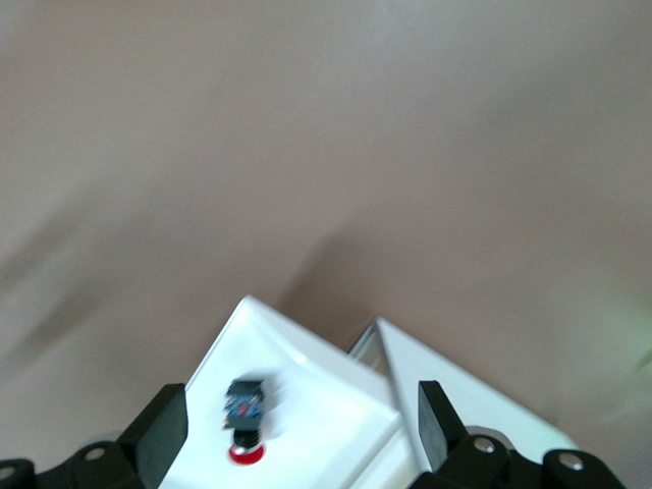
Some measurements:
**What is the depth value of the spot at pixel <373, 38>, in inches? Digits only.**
18.0

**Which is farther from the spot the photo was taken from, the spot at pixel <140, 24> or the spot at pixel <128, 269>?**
spot at pixel <128, 269>

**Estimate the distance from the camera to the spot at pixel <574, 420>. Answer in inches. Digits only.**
23.5

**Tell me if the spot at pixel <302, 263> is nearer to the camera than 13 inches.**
no

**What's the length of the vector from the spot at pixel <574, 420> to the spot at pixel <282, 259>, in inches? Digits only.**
20.0

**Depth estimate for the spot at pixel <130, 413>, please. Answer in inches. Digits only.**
23.2

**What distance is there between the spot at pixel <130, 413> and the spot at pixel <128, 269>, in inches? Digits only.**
9.0

